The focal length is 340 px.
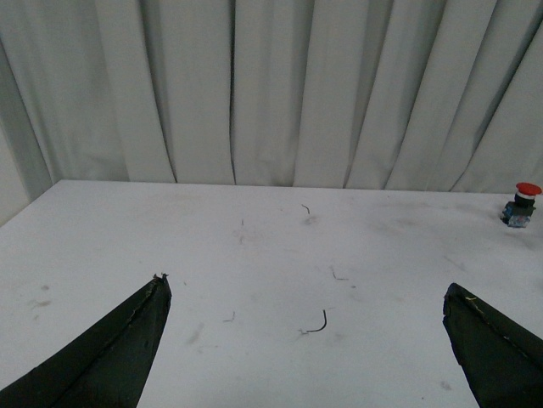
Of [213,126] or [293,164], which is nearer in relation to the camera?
[213,126]

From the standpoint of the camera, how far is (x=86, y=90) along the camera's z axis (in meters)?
0.60

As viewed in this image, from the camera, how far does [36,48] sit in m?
0.55

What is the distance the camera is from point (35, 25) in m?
0.53

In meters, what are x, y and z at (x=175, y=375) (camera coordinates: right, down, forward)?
(-0.100, 0.172, 0.348)

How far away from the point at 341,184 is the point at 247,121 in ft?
0.77

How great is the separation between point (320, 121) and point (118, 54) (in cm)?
35.5

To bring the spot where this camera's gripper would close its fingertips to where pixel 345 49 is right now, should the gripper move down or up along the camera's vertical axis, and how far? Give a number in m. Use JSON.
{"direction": "up", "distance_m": 0.276}

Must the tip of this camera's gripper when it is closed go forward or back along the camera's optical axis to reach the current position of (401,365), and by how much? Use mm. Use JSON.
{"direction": "forward", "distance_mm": 265}

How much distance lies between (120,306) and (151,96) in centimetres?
57.3

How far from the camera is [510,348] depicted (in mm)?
75

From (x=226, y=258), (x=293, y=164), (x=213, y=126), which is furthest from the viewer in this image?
(x=293, y=164)

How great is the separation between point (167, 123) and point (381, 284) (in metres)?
0.46

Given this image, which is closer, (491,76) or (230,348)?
(230,348)

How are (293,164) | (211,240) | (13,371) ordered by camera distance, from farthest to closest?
(293,164) > (211,240) > (13,371)

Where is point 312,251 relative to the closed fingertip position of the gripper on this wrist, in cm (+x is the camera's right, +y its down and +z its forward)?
(5.5, 4.5, 43.2)

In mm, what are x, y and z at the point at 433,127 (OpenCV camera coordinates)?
(291, -147, 608)

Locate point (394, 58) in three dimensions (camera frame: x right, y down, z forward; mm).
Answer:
(201, -245, 549)

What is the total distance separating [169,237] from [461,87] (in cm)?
54.6

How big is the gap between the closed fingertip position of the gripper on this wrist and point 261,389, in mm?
286

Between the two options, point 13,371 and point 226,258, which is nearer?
point 13,371

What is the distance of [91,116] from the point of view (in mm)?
630

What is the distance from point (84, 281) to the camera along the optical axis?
18.16 inches

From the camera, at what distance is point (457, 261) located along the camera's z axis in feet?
1.73

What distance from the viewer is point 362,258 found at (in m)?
0.52

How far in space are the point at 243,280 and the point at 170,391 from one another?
0.17 m

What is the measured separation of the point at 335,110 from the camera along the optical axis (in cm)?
59.9
